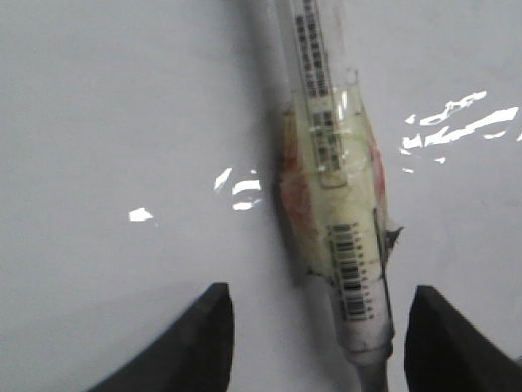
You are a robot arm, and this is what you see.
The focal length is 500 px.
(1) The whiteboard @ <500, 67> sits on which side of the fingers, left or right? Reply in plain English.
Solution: Pretty sure it's right.
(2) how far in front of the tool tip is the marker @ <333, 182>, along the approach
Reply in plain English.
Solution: About 1 cm.
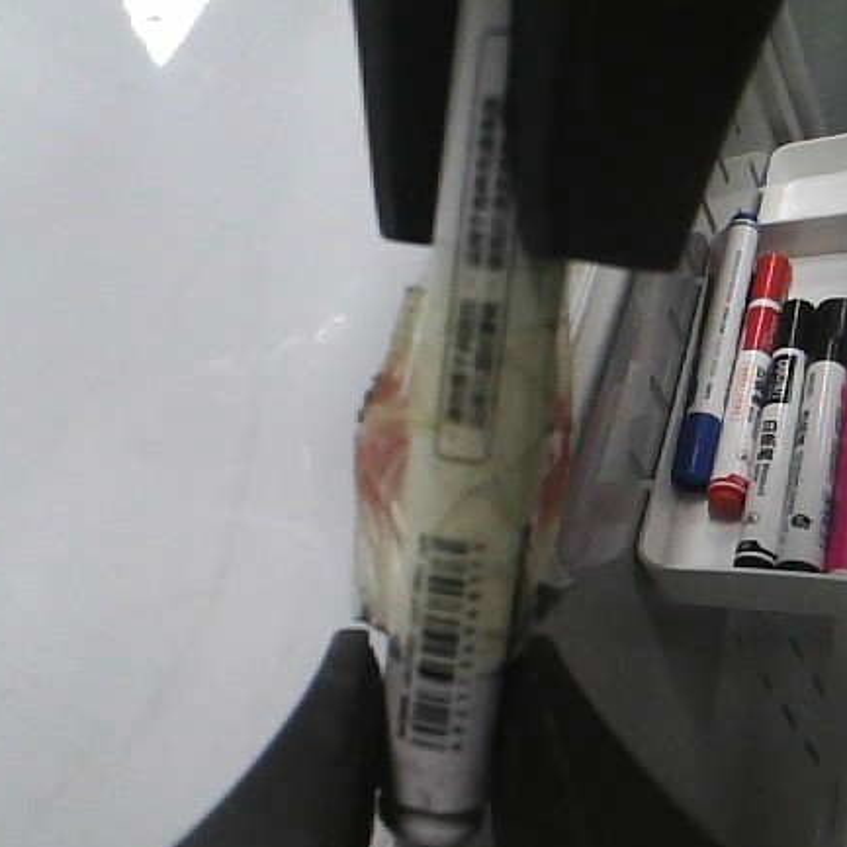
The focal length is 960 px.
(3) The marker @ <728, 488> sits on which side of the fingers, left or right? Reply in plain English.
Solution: Pretty sure it's right.
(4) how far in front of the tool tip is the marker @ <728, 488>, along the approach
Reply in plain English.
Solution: About 26 cm.
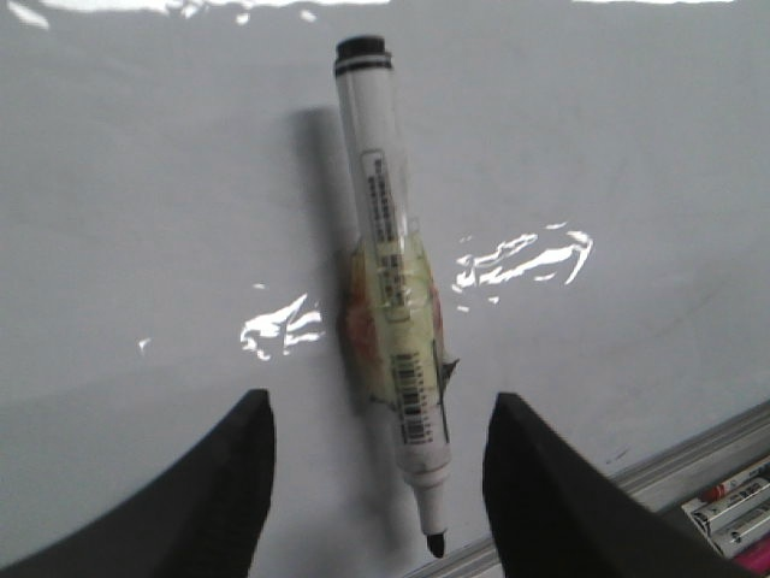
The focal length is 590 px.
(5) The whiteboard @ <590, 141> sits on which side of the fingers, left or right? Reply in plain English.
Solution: Pretty sure it's right.
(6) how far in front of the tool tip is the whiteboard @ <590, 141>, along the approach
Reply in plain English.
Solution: About 12 cm.
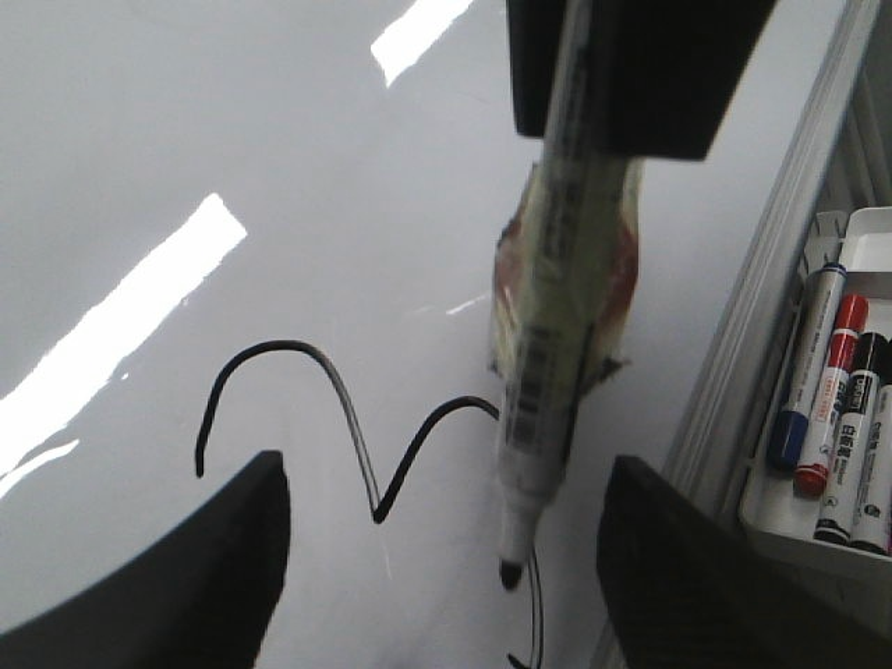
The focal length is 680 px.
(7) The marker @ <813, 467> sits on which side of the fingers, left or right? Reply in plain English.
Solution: Pretty sure it's right.
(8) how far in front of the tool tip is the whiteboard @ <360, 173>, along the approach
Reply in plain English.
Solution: About 16 cm.
